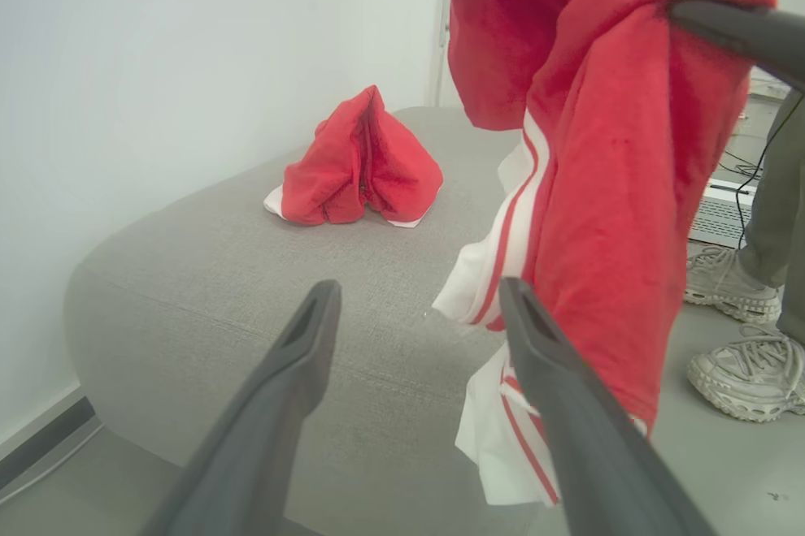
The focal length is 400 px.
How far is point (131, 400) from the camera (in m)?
0.400
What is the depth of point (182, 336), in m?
0.351
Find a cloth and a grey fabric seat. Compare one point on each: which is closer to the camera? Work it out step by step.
Cloth: at (366, 165), depth ≈ 44.0 cm
Grey fabric seat: at (189, 289), depth ≈ 36.9 cm
Compare the depths: 36.9 < 44.0
Answer: grey fabric seat
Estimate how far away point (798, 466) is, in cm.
59.3
